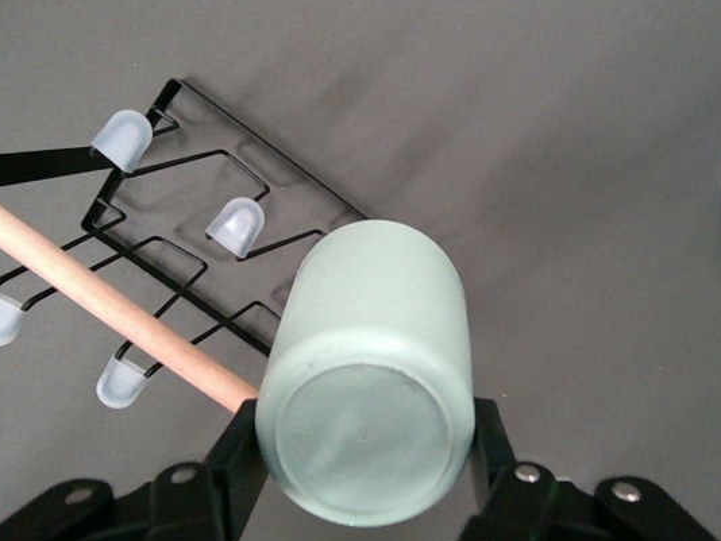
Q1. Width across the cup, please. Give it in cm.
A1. 5.5 cm

